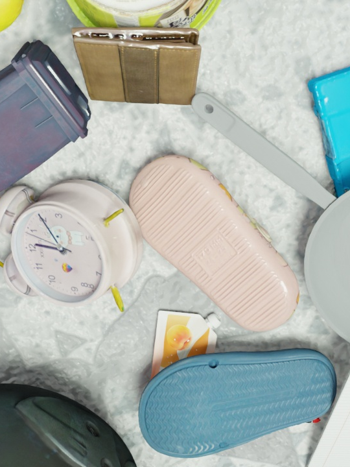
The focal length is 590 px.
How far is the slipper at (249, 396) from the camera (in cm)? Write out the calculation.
Edges: (138, 420), (336, 374)
True span parallel to the image plane ≈ 21.5 cm
Span in the image = √((336 − 138)² + (420 − 374)²) = 203 px
Distance from the camera = focal length × true span / span in the image = 590 × 21.5 / 203 = 62.5 cm
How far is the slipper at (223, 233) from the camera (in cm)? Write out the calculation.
Edges: (141, 168), (290, 317)
True span parallel to the image plane ≈ 20.3 cm
Span in the image = √((290 − 141)² + (317 − 168)²) = 211 px
Distance from the camera = focal length × true span / span in the image = 590 × 20.3 / 211 = 56.8 cm
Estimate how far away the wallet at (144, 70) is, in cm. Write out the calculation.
Edges: (74, 47), (201, 49)
True span parallel to the image plane ≈ 10.8 cm
Span in the image = √((201 − 74)² + (49 − 47)²) = 127 px
Distance from the camera = focal length × true span / span in the image = 590 × 10.8 / 127 = 50.2 cm
